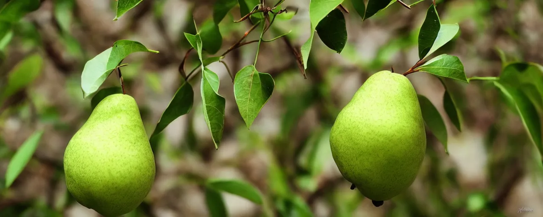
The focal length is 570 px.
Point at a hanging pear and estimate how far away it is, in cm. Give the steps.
Position in the image: (380, 137)
Edge pixels: (373, 203), (389, 71)
Size in pixels = sqrt((389 - 373)**2 + (203 - 71)**2) = 133 px
Real size ~ 9.8 cm
Depth = focal length * real size / size in pixels = 570 * 9.8 / 133 = 42.0 cm
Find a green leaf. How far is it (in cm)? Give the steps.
Position in the image: (212, 104)
Edge pixels: (208, 69), (217, 148)
Size in pixels = sqrt((217 - 208)**2 + (148 - 69)**2) = 80 px
Real size ~ 5.7 cm
Depth = focal length * real size / size in pixels = 570 * 5.7 / 80 = 40.6 cm
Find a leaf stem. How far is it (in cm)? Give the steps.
Position in the image: (260, 41)
Edge pixels: (254, 65), (267, 15)
Size in pixels = sqrt((267 - 254)**2 + (65 - 15)**2) = 52 px
Real size ~ 4.0 cm
Depth = focal length * real size / size in pixels = 570 * 4.0 / 52 = 43.8 cm
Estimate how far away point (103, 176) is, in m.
0.408
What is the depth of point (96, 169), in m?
0.408
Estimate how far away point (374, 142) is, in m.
0.406
